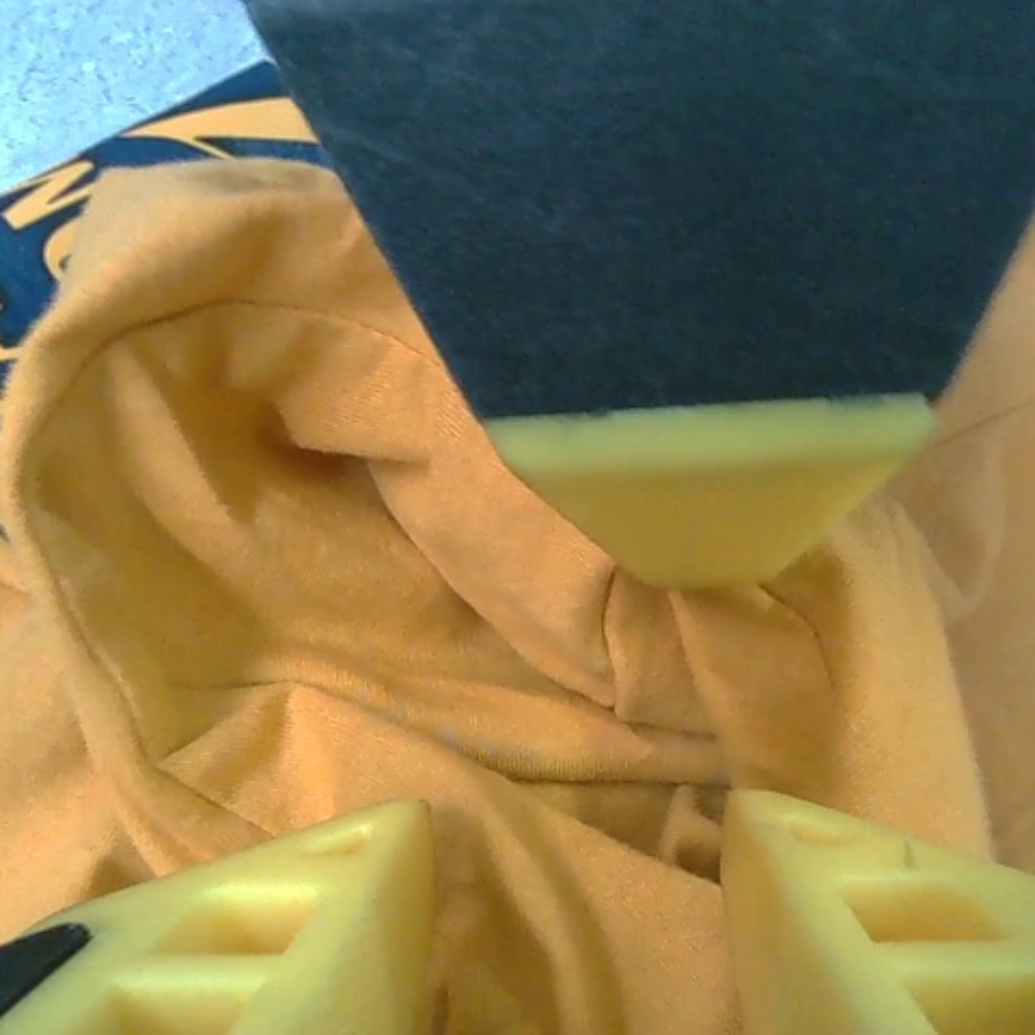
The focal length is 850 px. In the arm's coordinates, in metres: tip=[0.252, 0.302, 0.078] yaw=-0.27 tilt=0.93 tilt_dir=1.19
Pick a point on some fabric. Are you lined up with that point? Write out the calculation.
Fabric: pixel (274, 604)
Spot straight below the gripper: (562, 855)
Offset right in the picture ≈ -0.042 m
Offset up in the picture ≈ 0.034 m
Picture right, in the arm's axes = (cos(yaw), sin(yaw)) = (cos(-0.27), sin(-0.27)) = (0.964, -0.267)
Picture up, in the arm's axes = (-sin(yaw), cos(yaw)) = (0.267, 0.964)
Move = offset right × picture right + offset up × picture up = -0.042 × (0.964, -0.267) + 0.034 × (0.267, 0.964) = (-0.031, 0.044) m
Goal = tip + move = (0.252, 0.302) + (-0.031, 0.044) = (0.221, 0.346) m
Length of the move = √((-0.031)² + 0.044²) = 0.054 m
Lined up (within 0.02 m)? 0.054 ≥ 0.02, so no
